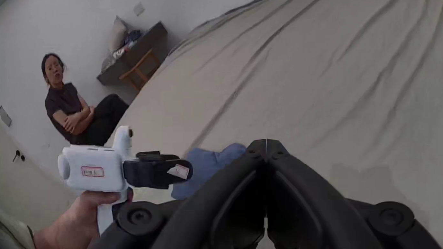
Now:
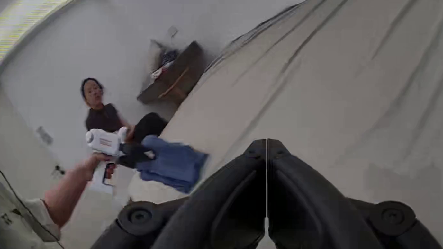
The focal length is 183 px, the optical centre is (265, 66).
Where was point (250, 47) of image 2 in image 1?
[218, 34]
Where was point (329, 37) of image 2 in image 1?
[300, 32]
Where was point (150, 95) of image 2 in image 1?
[111, 76]
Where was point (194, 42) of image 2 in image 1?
[159, 23]
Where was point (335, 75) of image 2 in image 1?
[304, 69]
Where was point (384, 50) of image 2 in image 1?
[353, 50]
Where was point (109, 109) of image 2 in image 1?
[69, 89]
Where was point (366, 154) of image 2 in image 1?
[334, 146]
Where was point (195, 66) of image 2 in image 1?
[159, 48]
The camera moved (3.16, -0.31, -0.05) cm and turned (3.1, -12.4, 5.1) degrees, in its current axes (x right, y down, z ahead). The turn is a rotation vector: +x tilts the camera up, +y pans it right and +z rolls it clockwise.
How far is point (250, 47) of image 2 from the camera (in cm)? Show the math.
Same point in image 1: (218, 34)
Lens distortion: small
Without the rotation = (218, 34) rotated by (-3.1, 12.4, -5.1) degrees = (257, 47)
Shift in x = 257 - 250 = 7 px, too small to triangulate
Estimated depth: about 119.6 cm
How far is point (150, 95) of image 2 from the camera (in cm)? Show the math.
Same point in image 1: (111, 76)
Lens distortion: too large to triangulate
Estimated depth: about 170.3 cm
